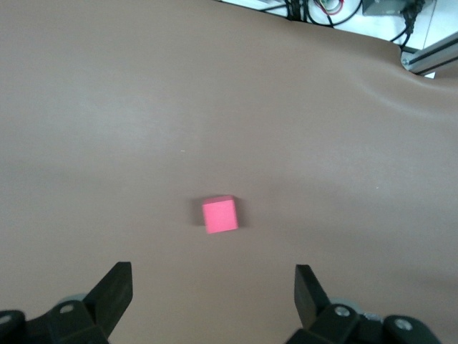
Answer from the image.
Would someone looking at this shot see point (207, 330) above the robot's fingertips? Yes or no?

No.

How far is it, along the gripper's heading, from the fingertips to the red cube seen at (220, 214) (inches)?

14.9 in forward.

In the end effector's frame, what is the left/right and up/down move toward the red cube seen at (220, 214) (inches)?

0.5 in left and 1.9 in down.

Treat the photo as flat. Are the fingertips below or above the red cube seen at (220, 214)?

Below.

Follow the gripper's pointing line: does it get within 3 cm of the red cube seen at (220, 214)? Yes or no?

no

